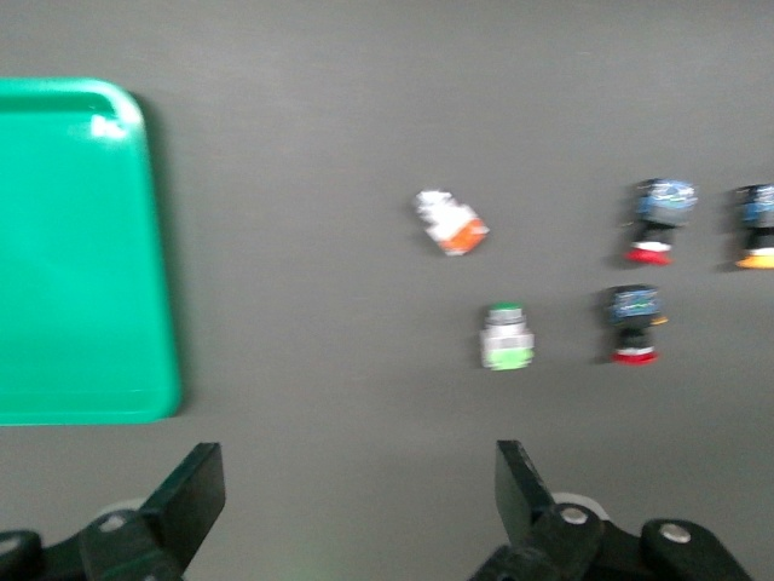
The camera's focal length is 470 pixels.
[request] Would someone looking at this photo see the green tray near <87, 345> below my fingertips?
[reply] no
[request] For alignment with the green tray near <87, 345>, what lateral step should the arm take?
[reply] left 309 millimetres
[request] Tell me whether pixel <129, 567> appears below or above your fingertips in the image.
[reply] below
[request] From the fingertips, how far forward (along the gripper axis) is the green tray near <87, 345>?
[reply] 324 millimetres
